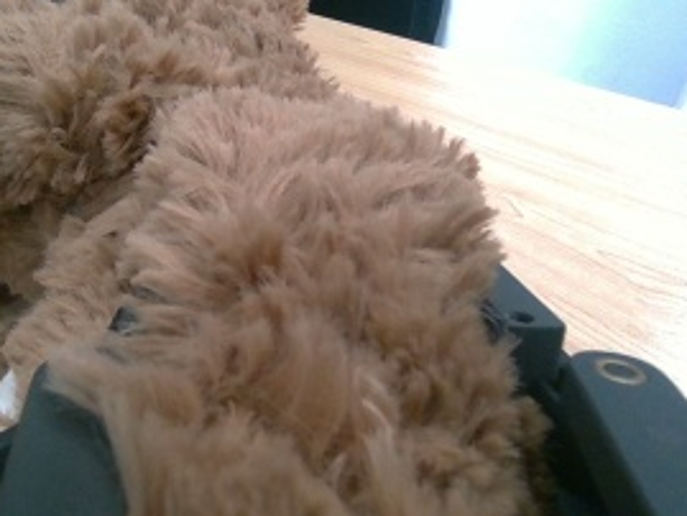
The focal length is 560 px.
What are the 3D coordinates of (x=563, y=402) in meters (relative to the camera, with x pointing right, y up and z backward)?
(0.028, -0.019, -0.078)

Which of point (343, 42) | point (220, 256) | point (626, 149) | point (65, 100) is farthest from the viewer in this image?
point (343, 42)

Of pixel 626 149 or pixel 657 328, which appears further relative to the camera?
pixel 626 149

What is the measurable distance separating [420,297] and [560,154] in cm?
31.7

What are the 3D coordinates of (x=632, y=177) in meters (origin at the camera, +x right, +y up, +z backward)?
(0.163, 0.046, -0.341)

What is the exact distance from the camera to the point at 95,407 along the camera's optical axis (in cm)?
6.0

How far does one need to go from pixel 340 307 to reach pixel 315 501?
2.3cm

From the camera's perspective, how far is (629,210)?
1.017 feet

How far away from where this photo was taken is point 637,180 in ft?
1.11

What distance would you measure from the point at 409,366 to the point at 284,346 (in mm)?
16

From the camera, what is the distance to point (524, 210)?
0.30 metres

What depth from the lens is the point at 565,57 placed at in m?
1.68

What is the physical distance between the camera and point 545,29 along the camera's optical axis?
5.446 ft

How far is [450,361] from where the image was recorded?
0.236 feet

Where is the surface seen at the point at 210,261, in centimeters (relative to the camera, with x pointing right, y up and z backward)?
(-1.8, -0.1, -7.2)

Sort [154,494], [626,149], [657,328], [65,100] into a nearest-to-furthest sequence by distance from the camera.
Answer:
[154,494]
[65,100]
[657,328]
[626,149]

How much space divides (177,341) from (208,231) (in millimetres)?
17

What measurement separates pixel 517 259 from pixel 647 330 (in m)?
0.06

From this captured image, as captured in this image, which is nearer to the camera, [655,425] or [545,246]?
[655,425]

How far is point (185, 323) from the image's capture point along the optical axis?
6.7cm

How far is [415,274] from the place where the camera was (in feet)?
0.25
